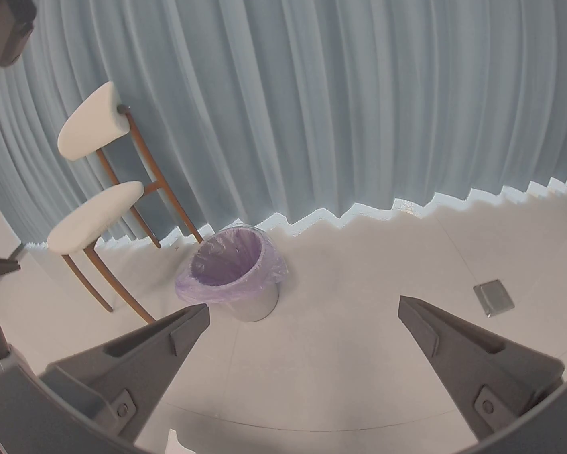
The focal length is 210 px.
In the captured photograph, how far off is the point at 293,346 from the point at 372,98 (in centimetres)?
80.7

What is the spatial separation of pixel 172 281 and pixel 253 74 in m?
0.832

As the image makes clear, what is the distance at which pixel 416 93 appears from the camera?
0.535m

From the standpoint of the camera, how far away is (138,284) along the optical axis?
81.6cm

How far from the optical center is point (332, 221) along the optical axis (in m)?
0.905

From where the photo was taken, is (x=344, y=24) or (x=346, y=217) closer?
(x=344, y=24)

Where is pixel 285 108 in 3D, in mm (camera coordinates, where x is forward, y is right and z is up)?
(674, 2, 420)

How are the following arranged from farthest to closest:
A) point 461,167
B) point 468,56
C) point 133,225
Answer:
point 133,225, point 461,167, point 468,56

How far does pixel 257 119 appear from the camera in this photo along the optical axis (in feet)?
2.387

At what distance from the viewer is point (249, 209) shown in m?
0.952

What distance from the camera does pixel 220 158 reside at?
0.785 m

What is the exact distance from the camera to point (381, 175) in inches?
30.55

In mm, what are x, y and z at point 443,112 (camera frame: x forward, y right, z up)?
(558, 586, 410)

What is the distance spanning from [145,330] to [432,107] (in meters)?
0.887

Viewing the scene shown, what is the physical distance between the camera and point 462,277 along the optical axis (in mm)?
551

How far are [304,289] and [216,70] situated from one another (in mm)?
807

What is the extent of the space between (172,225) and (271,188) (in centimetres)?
57.3

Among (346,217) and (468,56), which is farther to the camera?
(346,217)

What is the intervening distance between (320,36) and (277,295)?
82.7 cm

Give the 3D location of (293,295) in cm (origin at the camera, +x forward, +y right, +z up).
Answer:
(66.7, 3.1, -22.2)

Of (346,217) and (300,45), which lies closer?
(300,45)

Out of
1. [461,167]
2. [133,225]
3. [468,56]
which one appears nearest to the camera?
[468,56]

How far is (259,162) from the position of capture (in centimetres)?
86.2
